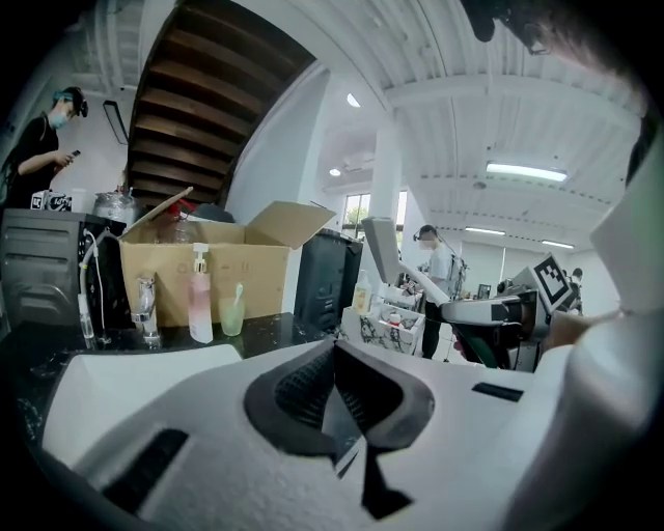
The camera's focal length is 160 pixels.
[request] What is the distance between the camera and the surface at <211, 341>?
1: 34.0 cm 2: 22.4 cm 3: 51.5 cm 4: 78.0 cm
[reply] 1
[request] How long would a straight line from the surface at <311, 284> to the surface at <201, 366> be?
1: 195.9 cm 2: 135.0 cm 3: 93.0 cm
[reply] 3
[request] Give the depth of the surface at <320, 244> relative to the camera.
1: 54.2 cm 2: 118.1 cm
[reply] 2
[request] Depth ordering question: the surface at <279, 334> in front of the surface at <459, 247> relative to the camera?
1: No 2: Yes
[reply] 2
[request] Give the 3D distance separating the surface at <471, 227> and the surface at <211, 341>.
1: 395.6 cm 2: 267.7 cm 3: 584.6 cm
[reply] 3
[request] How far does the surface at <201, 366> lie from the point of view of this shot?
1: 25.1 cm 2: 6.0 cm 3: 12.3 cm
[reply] 1
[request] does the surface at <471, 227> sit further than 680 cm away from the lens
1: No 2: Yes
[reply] 1
